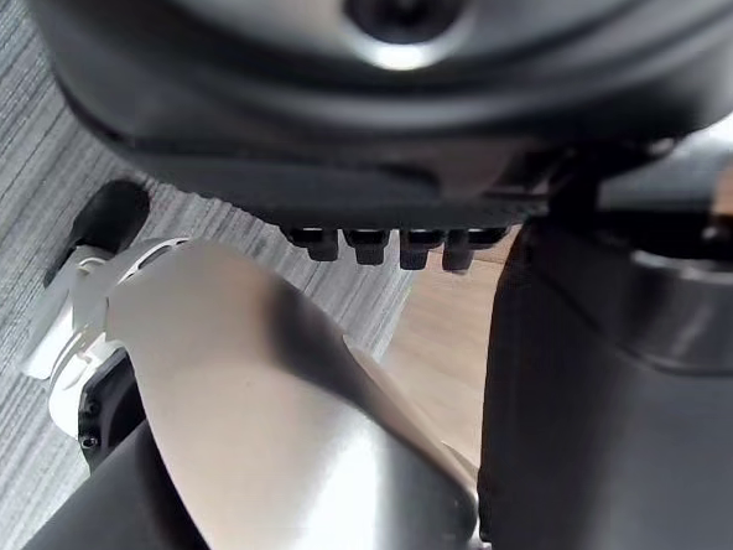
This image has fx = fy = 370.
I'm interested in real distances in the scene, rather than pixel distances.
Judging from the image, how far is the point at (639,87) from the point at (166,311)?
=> 12.8 centimeters.
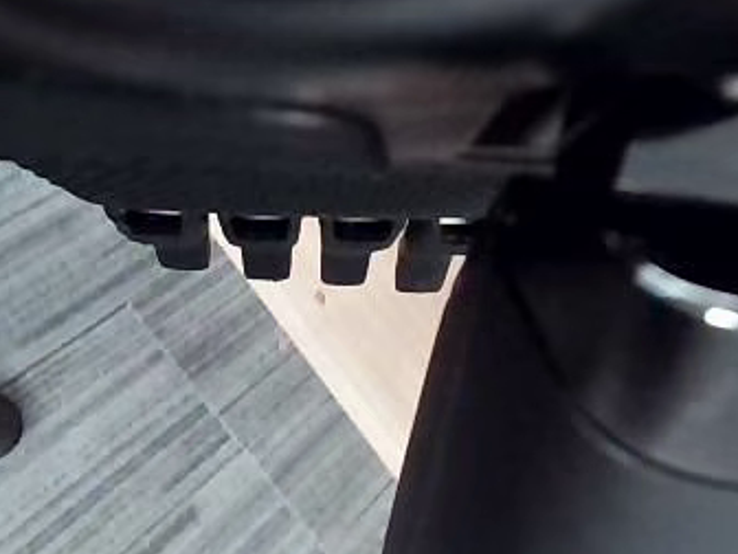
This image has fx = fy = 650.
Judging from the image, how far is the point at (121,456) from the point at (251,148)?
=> 55.1 centimeters.
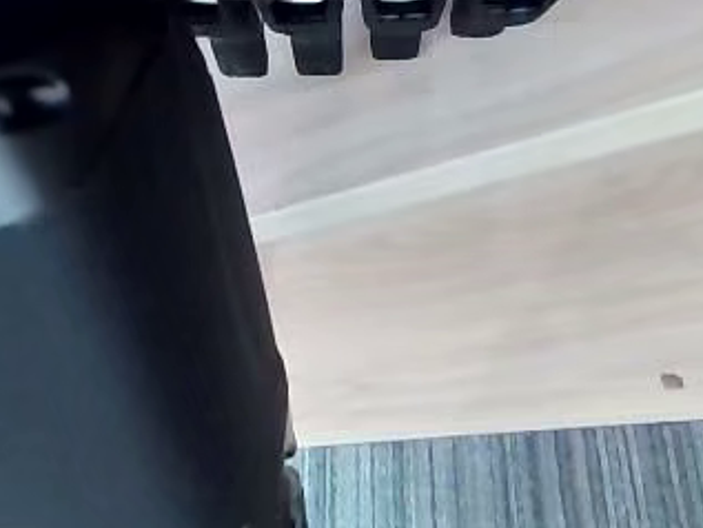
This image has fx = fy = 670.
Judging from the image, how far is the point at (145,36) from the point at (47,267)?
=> 2.2 centimeters.
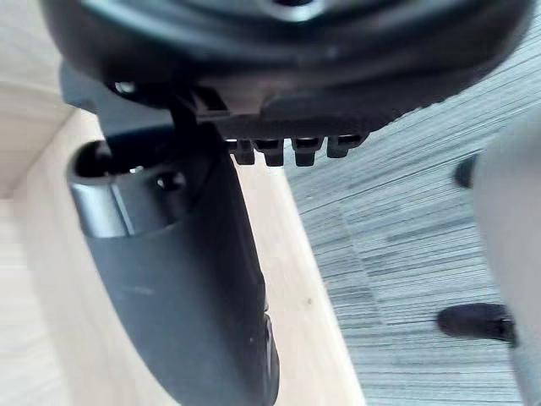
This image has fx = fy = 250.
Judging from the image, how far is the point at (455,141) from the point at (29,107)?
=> 63.8 centimeters.
